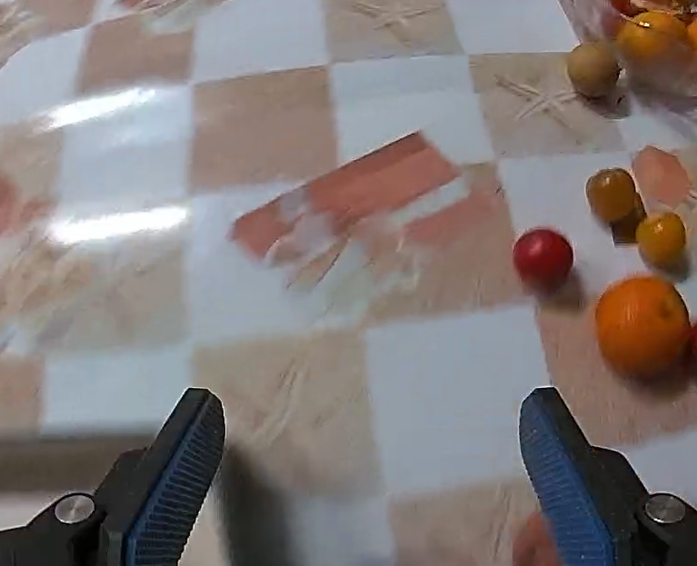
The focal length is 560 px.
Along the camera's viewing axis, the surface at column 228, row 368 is 20 centimetres out.
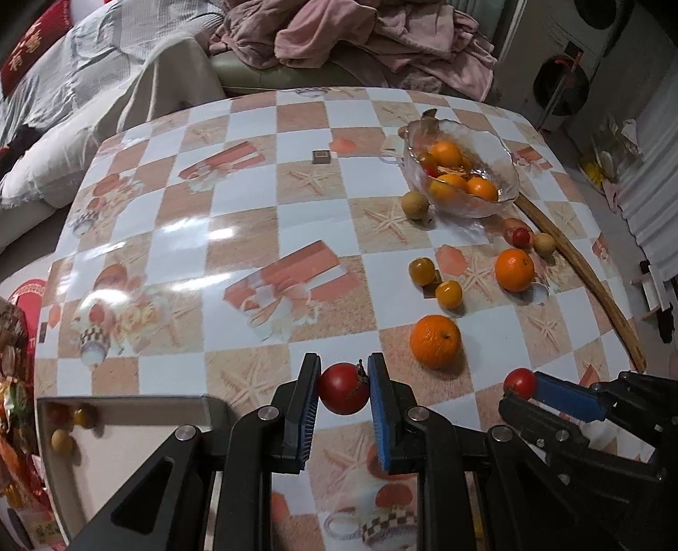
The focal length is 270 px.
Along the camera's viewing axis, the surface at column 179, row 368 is 17 centimetres out.
